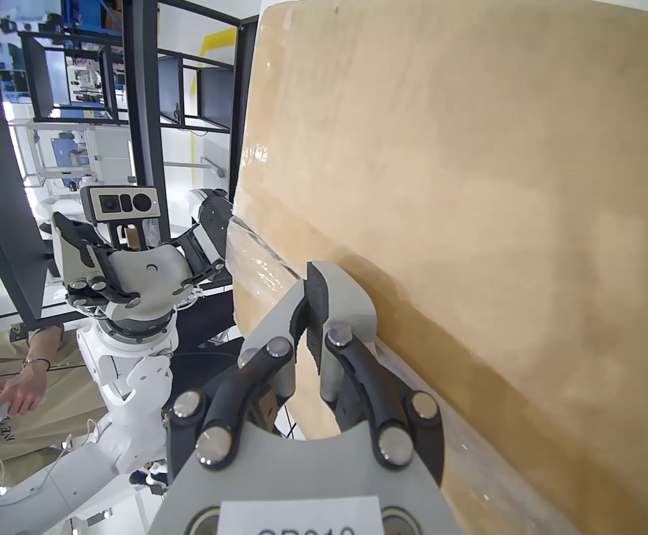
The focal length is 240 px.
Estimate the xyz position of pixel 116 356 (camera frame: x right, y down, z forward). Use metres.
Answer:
(-0.213, 0.100, 0.255)

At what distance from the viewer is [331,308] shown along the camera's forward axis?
8.7 cm

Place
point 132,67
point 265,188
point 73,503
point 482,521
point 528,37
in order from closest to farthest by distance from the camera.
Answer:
point 528,37, point 482,521, point 265,188, point 73,503, point 132,67

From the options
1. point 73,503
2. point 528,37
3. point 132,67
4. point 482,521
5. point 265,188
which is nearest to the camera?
point 528,37

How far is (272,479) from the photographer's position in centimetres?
4.9

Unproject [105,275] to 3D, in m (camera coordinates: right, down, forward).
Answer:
(-0.148, 0.009, 0.167)

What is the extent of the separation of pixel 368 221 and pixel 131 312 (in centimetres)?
21.9

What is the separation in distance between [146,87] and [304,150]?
0.539 meters

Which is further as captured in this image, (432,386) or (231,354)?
(231,354)

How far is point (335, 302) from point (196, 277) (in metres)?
0.176

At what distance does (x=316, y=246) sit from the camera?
135 millimetres

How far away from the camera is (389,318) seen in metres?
0.108

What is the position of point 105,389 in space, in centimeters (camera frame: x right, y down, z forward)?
(-26.9, 16.1, 30.0)

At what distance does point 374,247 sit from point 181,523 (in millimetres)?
98

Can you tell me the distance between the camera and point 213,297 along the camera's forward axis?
2.847 ft

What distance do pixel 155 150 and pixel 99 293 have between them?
0.452 m

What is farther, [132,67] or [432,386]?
[132,67]

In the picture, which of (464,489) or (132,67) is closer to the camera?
(464,489)

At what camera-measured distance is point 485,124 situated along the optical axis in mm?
63

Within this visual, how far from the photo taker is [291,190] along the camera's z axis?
139 mm

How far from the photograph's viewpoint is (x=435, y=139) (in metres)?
0.075

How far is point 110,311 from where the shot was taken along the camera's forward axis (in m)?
0.191

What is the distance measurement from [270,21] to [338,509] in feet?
0.627
